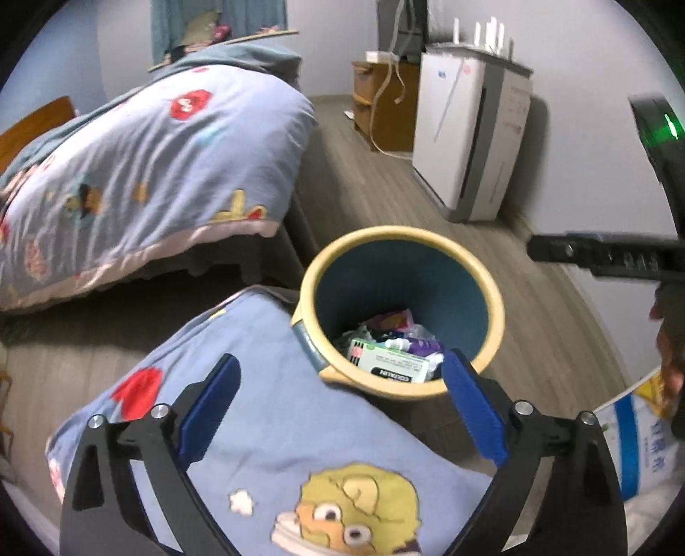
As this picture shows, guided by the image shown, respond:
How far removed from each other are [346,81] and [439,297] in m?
2.78

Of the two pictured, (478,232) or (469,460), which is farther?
(478,232)

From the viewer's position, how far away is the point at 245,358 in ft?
0.95

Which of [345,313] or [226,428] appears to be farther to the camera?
[345,313]

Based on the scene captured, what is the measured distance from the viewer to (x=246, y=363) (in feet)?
0.93

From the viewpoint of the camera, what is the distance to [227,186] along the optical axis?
0.28 m

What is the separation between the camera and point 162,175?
321mm

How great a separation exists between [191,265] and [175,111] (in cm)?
30.1

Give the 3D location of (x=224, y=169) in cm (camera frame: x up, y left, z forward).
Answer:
(14.1, 14.7, 28.3)

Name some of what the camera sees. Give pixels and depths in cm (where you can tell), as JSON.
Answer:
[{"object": "white appliance", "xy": [467, 133], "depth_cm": 61.8}, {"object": "printed bag", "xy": [642, 445]}, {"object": "blue cartoon quilt", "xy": [141, 171], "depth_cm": 32.2}, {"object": "yellow-rimmed blue trash bin", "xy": [492, 295], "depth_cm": 31.0}, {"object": "purple bottle", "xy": [418, 343], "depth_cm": 41.8}]

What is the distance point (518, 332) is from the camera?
565mm

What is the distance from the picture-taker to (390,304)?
0.51 meters

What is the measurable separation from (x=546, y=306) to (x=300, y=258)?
704mm

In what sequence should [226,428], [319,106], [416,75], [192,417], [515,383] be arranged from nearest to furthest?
[192,417] < [226,428] < [515,383] < [416,75] < [319,106]

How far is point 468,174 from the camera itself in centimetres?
71.5

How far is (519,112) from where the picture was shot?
0.54 meters

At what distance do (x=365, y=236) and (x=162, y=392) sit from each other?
0.36 metres

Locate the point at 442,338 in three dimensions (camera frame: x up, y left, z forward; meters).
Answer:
(-0.103, -0.184, 0.457)
